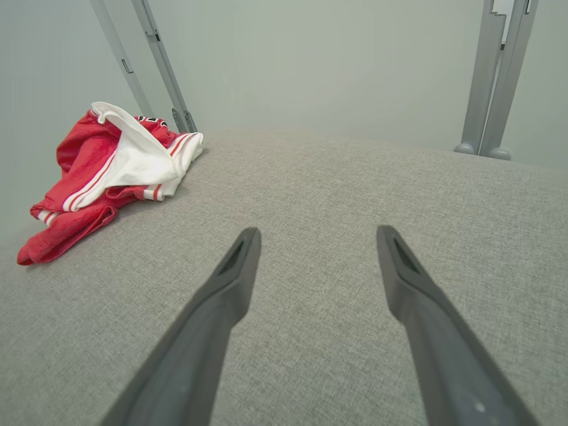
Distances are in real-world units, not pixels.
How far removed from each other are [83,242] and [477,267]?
0.347m

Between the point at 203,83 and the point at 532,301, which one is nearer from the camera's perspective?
the point at 532,301

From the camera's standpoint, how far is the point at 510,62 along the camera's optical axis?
0.448m

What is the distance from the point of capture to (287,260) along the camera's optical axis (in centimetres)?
21.7

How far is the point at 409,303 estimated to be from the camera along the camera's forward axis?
0.077m

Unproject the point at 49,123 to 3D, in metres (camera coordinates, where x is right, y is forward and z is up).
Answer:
(-0.534, 0.689, 0.205)

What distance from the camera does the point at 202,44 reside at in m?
0.887

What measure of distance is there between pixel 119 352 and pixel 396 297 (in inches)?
7.43

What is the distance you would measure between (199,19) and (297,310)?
93.6 centimetres

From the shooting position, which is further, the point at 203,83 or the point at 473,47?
the point at 203,83

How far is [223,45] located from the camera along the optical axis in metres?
0.837

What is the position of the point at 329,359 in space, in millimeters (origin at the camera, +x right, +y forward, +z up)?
(25, 155, -79)

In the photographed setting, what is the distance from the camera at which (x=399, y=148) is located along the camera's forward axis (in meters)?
0.351

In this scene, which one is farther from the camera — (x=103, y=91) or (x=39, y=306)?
(x=103, y=91)

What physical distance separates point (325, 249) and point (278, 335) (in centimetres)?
7.2

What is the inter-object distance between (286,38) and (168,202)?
568 mm

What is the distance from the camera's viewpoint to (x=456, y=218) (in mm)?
217

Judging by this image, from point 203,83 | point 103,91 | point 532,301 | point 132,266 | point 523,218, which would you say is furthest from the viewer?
point 203,83

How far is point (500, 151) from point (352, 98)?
1.086 ft

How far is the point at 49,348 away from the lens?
21.1cm

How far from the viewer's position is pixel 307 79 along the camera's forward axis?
0.726 meters

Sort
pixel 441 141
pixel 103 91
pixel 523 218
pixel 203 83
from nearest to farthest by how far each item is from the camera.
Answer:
pixel 523 218
pixel 441 141
pixel 103 91
pixel 203 83

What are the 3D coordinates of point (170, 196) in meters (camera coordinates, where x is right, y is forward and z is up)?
(-0.124, 0.332, 0.019)
